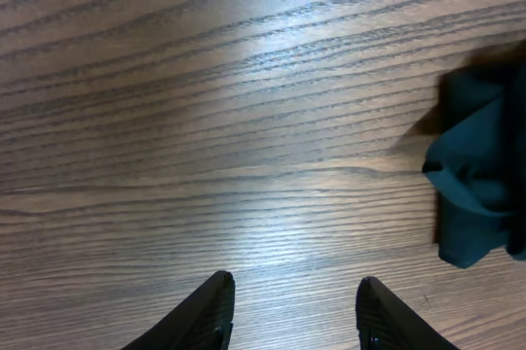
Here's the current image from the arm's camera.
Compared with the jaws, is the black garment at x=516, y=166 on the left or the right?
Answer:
right
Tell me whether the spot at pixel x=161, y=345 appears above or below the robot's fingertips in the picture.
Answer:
below
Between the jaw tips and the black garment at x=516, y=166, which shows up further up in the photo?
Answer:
the black garment at x=516, y=166
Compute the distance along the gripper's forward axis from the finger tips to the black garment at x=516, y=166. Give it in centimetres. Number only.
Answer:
10.3
